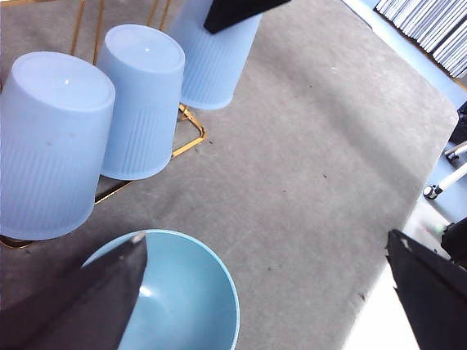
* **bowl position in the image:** 177,293
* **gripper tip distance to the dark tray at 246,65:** No dark tray in this image
